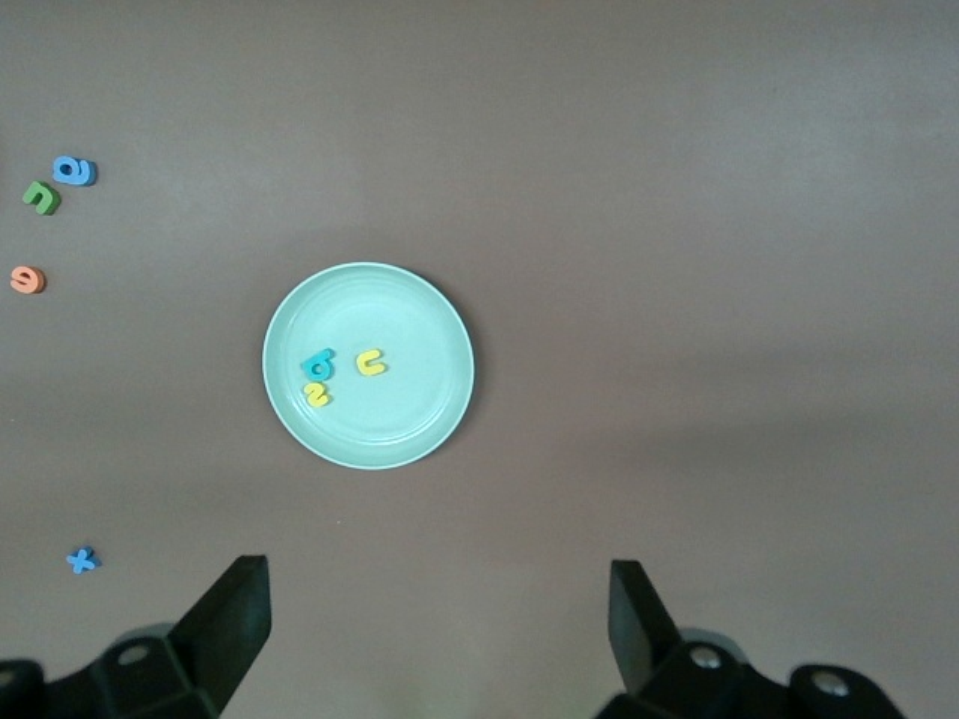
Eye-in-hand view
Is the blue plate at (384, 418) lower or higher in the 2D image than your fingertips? higher
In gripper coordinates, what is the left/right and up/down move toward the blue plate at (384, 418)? left: 0.083 meters, down: 0.044 meters
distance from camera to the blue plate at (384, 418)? around 0.573 meters
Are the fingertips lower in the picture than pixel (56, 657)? no
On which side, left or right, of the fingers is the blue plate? left
